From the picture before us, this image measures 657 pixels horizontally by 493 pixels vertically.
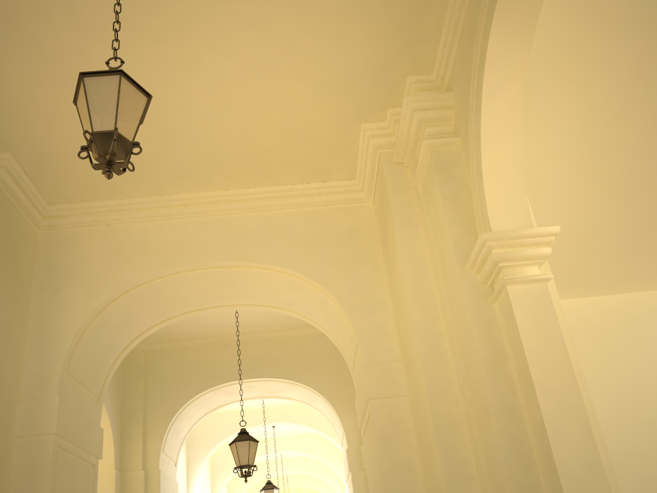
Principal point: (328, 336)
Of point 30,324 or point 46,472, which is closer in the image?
point 46,472

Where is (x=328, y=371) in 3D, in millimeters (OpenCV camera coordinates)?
(7, 717, 11470)

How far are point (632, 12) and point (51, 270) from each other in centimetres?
728

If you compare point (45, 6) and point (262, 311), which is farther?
point (262, 311)

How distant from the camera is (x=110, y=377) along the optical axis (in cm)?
805

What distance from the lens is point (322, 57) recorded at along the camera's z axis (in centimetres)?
576

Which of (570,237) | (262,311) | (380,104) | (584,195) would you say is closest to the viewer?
(380,104)

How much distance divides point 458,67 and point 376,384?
11.4 feet

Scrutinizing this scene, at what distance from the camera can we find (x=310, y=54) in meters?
5.71

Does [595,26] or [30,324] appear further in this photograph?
[30,324]

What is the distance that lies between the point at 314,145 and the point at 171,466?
295 inches

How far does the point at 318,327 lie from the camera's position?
8.40 meters

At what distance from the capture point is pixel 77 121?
6152mm

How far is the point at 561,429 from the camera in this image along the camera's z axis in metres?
4.27

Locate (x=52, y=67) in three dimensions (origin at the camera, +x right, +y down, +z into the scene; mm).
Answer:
(-2708, -2637, 5508)

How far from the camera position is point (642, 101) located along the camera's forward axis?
700 centimetres

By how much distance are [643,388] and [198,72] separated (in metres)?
10.3

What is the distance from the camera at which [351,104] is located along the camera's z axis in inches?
251

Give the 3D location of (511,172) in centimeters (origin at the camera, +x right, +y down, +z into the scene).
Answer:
(162, -145, 498)

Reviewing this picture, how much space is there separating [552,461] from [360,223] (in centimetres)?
432

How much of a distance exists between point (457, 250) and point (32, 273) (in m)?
5.31

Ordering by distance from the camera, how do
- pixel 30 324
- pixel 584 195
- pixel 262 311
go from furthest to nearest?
pixel 262 311 > pixel 584 195 > pixel 30 324

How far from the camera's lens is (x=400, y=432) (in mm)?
6398
